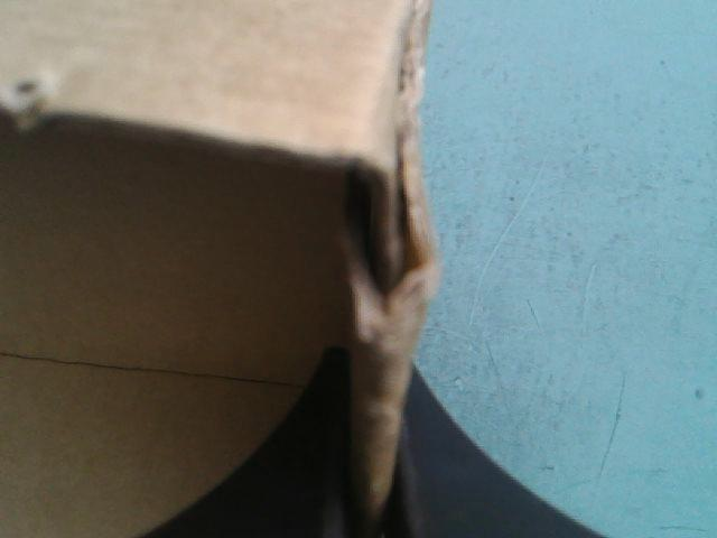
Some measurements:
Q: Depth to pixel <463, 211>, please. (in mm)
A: Pixel <463, 211> sits about 266 millimetres away.
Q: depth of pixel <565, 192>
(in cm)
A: Approximately 26.9 centimetres.
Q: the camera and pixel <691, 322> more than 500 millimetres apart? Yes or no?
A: No
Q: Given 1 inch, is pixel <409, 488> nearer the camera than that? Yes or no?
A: No
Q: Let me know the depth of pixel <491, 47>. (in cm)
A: It's roughly 29.5 centimetres from the lens.
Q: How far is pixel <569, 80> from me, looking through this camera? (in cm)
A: 28.9 centimetres or so.
